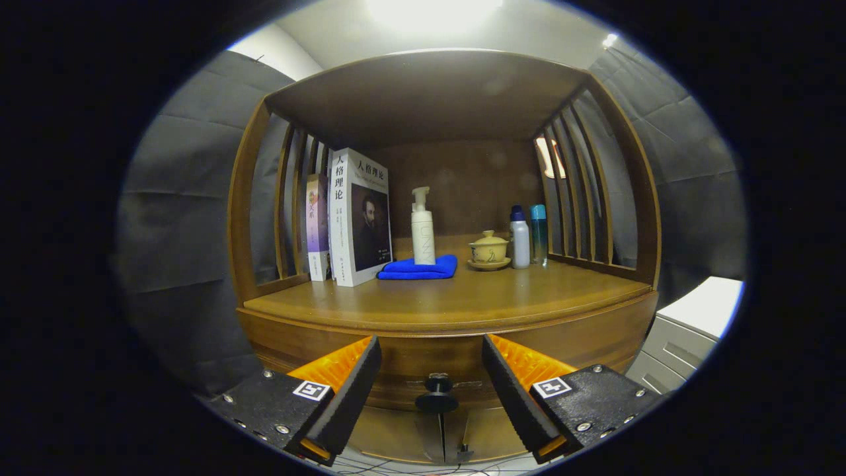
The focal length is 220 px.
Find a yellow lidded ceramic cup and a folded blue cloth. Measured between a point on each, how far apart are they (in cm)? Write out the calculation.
Yellow lidded ceramic cup: pixel (489, 250), depth ≈ 39.3 cm
Folded blue cloth: pixel (418, 268), depth ≈ 38.0 cm
Offset in the image plane ≈ 13.6 cm
Depth offset = 39.3 - 38.0 = 1.3 cm
Straight-line distance = √(offset in the image plane² + depth offset²) = √(13.6² + 1.3²) = 13.7 cm
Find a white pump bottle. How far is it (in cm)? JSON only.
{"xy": [423, 228], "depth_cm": 42.4}
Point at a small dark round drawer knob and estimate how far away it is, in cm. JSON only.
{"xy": [436, 395], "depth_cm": 13.8}
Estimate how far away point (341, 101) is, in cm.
27.3
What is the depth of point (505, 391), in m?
0.084
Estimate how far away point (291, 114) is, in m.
0.265
